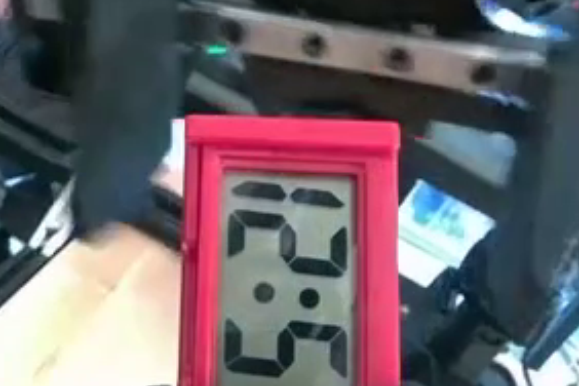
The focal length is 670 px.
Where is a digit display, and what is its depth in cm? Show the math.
Pixel: (290, 317)
Edge pixels: (218, 319), (354, 319)
Size in pixels = 354 - 218 = 136 px
Physical size ≈ 2.1 cm
Depth = focal length × physical size / size in pixels = 670 × 2.1 / 136 = 10.3 cm
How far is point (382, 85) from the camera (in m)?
0.166
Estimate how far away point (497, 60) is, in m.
0.150
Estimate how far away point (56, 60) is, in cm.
17.6
